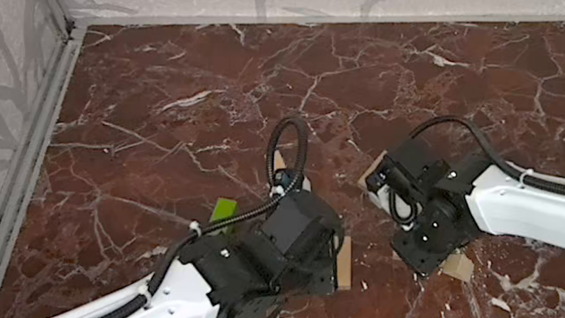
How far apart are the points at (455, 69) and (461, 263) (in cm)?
38.5
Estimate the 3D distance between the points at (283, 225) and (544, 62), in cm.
72.0
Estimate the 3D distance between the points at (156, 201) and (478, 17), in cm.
69.3
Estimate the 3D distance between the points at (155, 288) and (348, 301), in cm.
42.0
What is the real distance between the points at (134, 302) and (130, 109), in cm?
64.8
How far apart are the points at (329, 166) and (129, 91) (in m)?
0.388
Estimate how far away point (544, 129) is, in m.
1.088
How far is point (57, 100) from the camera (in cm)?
114.6
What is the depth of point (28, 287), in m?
0.906
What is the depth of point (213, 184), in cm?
102.1
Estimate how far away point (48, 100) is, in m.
1.164
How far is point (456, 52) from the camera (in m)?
1.201
